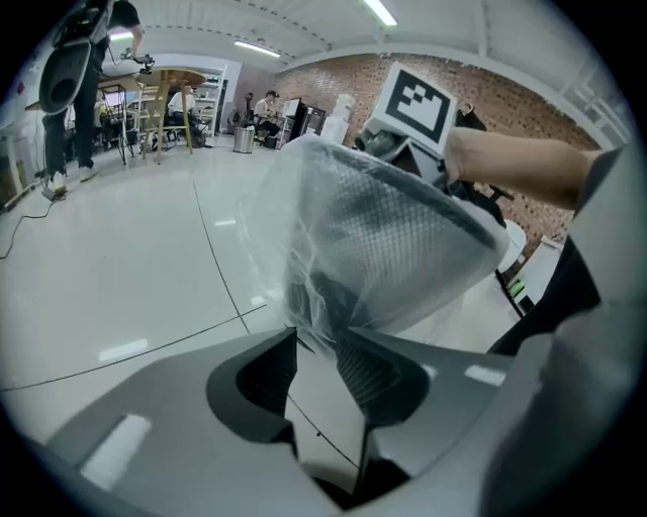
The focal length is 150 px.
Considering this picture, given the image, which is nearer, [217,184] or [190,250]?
[190,250]

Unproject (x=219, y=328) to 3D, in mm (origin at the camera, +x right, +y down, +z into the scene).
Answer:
(-163, 120, 213)

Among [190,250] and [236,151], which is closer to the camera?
[190,250]

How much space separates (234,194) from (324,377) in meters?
0.724

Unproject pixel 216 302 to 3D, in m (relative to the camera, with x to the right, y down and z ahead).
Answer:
(-0.187, 0.085, 0.245)

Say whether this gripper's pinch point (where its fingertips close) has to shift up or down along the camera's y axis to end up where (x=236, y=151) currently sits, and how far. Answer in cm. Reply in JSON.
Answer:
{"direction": "up", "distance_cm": 134.9}

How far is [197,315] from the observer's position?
0.213 metres

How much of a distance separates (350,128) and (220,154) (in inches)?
86.26

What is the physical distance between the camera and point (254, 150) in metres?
1.895

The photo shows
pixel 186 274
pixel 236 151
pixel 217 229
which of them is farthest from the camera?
pixel 236 151

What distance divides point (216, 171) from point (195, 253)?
821 millimetres

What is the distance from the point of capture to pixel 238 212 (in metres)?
0.466

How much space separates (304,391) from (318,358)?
2.29 inches

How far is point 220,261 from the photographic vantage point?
318 millimetres

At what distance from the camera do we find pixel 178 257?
0.914 ft

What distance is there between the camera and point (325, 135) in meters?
2.167

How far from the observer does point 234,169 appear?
3.013ft

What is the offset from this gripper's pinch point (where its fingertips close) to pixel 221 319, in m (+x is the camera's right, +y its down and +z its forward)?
(-0.174, 0.056, 0.116)

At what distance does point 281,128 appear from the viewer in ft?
9.123

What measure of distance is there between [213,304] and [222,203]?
0.438 meters

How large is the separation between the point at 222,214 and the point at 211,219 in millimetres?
48

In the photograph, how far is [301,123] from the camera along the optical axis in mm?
2478

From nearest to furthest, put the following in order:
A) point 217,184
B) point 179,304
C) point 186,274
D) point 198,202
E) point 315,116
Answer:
point 179,304 < point 186,274 < point 198,202 < point 217,184 < point 315,116

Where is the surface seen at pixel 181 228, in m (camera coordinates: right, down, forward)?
(-0.393, -0.080, 0.347)

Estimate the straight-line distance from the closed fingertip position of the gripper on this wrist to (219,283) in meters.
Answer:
0.266

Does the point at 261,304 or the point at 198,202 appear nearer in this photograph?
the point at 261,304
